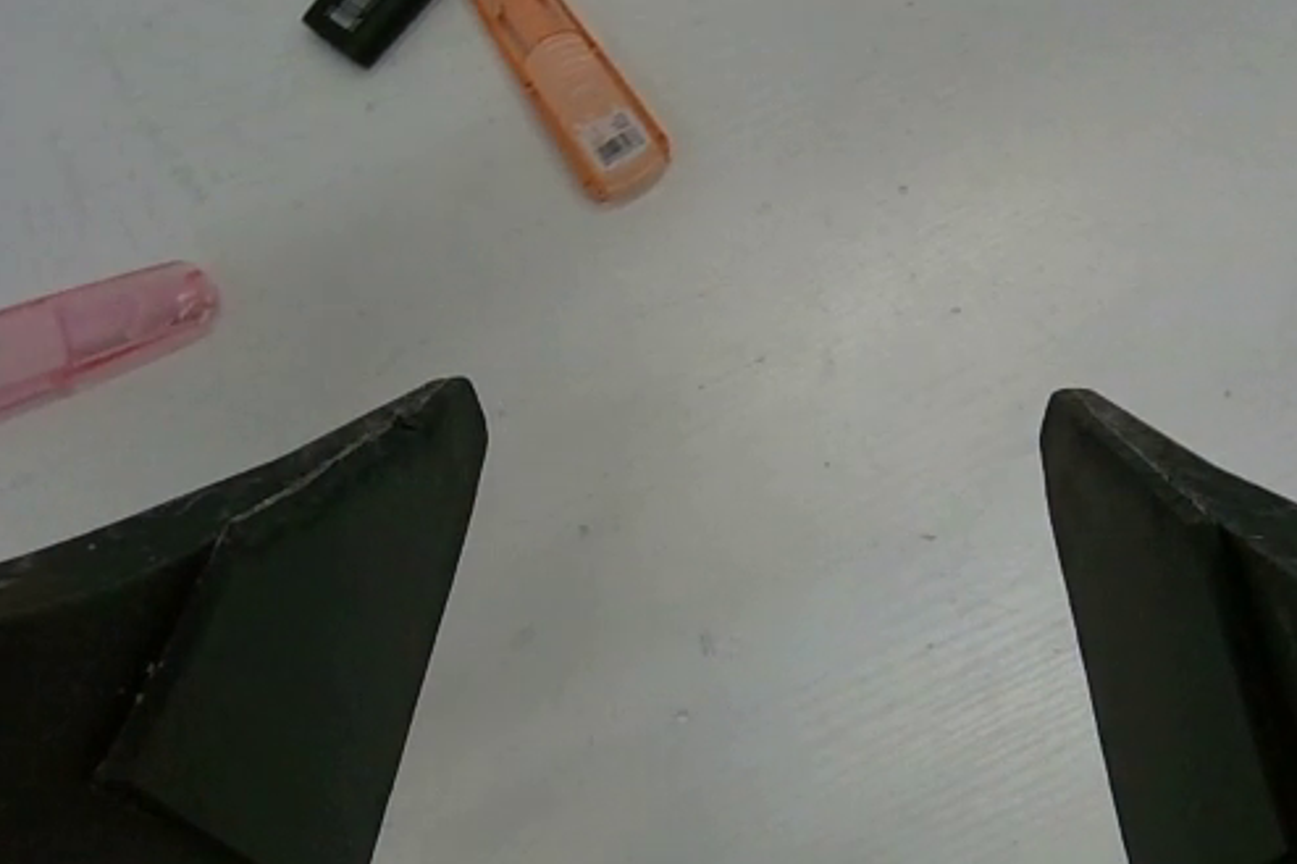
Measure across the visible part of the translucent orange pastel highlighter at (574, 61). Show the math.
Real size ≈ 2.4 cm
Endpoints: (529, 91), (599, 46)
Size in the image = √((599 − 529)² + (91 − 46)²) = 83 px
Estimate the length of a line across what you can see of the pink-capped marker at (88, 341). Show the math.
Real size ≈ 2.5 cm
Endpoints: (70, 291), (102, 377)
Size in the image = √((102 − 70)² + (377 − 291)²) = 92 px
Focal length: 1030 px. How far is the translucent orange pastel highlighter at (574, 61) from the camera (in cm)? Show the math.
Distance = focal length × real size ÷ size in the image = 1030 × 2.4 ÷ 83 = 29.8 cm
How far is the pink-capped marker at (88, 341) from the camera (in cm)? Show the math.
Distance = focal length × real size ÷ size in the image = 1030 × 2.5 ÷ 92 = 28.0 cm
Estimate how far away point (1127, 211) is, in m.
0.306
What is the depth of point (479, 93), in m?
0.303
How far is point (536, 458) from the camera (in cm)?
28.4
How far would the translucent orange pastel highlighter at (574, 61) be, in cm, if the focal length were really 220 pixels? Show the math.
Distance = focal length × real size ÷ size in the image = 220 × 2.4 ÷ 83 = 6.4 cm
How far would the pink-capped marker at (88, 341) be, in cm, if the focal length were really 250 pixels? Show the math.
Distance = focal length × real size ÷ size in the image = 250 × 2.5 ÷ 92 = 6.8 cm
